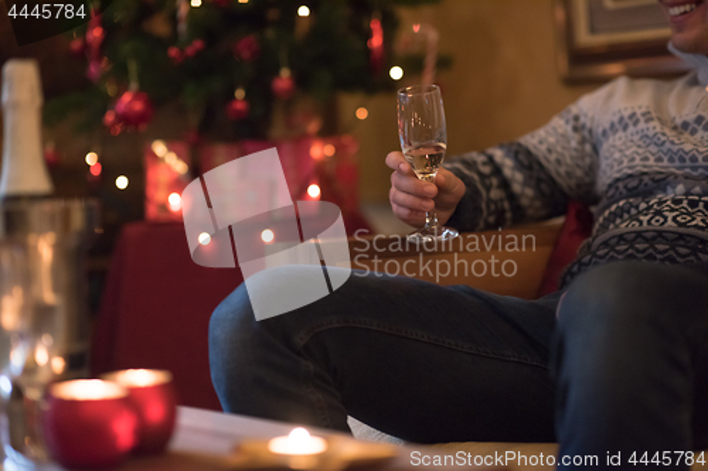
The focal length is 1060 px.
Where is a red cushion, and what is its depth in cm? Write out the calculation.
Position in the image: (567, 245)
Endpoints: (541, 296), (585, 205)
Size in the image = sqrt((585 - 541)^2 + (296 - 205)^2) = 101 px
Real size: about 14.1 cm
Distance from the camera = focal length * real size / size in the image = 1060 * 14.1 / 101 = 148.0 cm
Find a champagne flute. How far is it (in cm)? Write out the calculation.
Position in the image: (424, 146)
Endpoints: (418, 85), (434, 241)
Size in the image = sqrt((434 - 418)^2 + (241 - 85)^2) = 157 px
Real size: about 19.2 cm
Distance from the camera = focal length * real size / size in the image = 1060 * 19.2 / 157 = 129.6 cm
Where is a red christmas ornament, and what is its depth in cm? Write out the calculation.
Position in the image: (375, 47)
Endpoints: (375, 19), (377, 74)
Size in the image = sqrt((377 - 375)^2 + (74 - 19)^2) = 55 px
Real size: about 11.9 cm
Distance from the camera = focal length * real size / size in the image = 1060 * 11.9 / 55 = 229.3 cm
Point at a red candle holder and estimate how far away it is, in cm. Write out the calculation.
Position in the image: (88, 423)
Endpoints: (47, 402), (133, 446)
Size in the image = sqrt((133 - 47)^2 + (446 - 402)^2) = 97 px
Real size: about 8.0 cm
Distance from the camera = focal length * real size / size in the image = 1060 * 8.0 / 97 = 87.4 cm
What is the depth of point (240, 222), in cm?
196.5
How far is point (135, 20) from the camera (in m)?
2.386
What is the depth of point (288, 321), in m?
1.134
